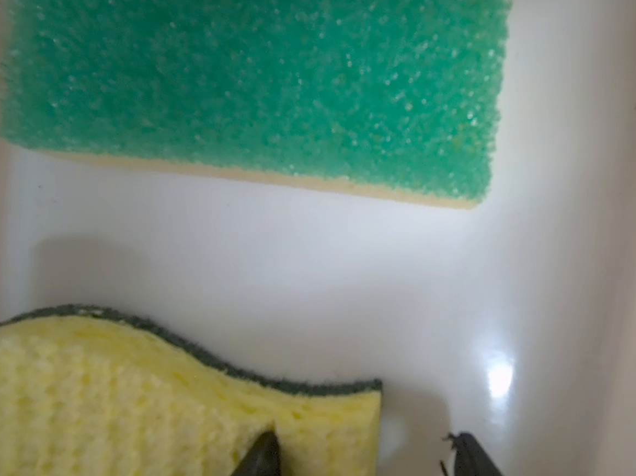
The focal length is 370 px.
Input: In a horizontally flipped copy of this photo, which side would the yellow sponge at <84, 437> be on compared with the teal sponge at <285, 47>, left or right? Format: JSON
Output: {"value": "right"}
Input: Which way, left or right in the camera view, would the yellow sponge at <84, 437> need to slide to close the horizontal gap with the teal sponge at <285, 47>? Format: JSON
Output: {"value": "right"}
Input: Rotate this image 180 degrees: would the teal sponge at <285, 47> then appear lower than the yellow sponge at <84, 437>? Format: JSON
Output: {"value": "yes"}
